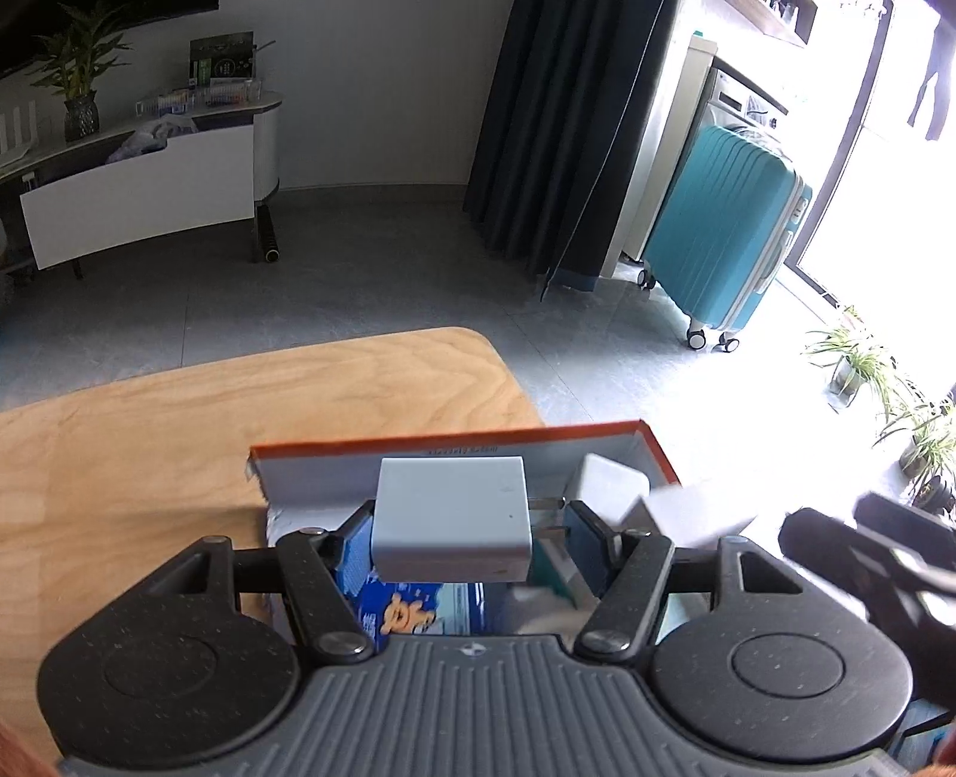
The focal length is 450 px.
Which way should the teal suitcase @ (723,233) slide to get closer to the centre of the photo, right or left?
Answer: left
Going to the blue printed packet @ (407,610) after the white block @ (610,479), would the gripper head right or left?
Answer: left
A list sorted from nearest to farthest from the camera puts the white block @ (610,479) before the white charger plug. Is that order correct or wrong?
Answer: wrong
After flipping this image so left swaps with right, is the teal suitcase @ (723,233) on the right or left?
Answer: left
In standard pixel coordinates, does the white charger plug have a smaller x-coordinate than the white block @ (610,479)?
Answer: yes
